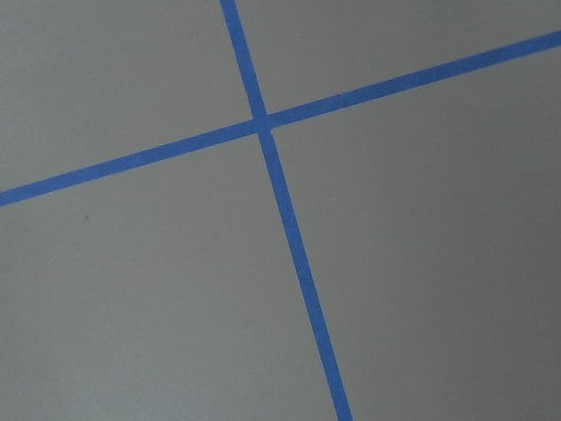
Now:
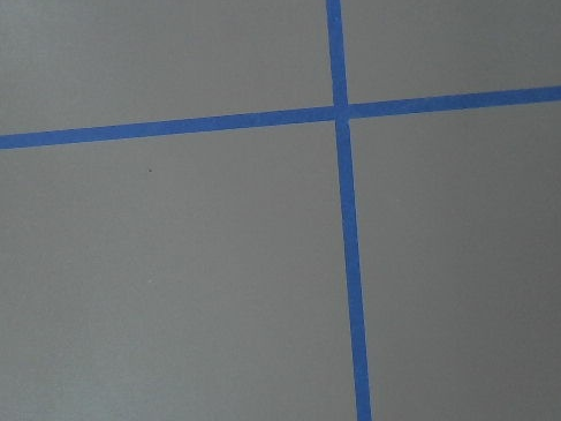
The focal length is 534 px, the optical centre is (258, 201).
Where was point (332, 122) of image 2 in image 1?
[255, 135]
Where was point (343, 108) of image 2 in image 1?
[263, 120]
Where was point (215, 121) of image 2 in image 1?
[141, 156]
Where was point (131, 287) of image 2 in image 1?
[92, 335]
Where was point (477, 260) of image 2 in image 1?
[423, 242]
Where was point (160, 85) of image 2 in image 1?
[80, 132]
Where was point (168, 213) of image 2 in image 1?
[114, 256]
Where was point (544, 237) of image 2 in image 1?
[484, 207]
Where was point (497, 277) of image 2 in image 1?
[446, 255]
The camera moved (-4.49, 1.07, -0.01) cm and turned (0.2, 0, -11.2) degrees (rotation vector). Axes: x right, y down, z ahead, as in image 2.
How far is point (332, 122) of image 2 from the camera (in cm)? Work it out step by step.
In image 1: (255, 135)
Lens distortion: small
Corrected for the turn = (255, 135) rotated by (-0.2, 0, 11.2) degrees = (268, 138)
Parallax in x = 268 - 332 = -64 px
Pixels from centre = 268 - 258 = 10 px
Depth = (focal length * move right - pixels from centre * move ahead) / parallax = (534 * (-4.49) - 10 * (-0.01)) / (-64) = (-2397.66 - (-0.1)) / (-64) = -2397.56 / (-64) = 37.5 cm
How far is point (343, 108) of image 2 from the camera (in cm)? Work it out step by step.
In image 1: (263, 120)
Lens distortion: small
Corrected for the turn = (263, 120) rotated by (-0.2, 0, 11.2) degrees = (278, 124)
Parallax in x = 278 - 343 = -65 px
Pixels from centre = 278 - 258 = 20 px
Depth = (focal length * move right - pixels from centre * move ahead) / parallax = (534 * (-4.49) - 20 * (-0.01)) / (-65) = (-2397.66 - (-0.2)) / (-65) = -2397.46 / (-65) = 36.9 cm
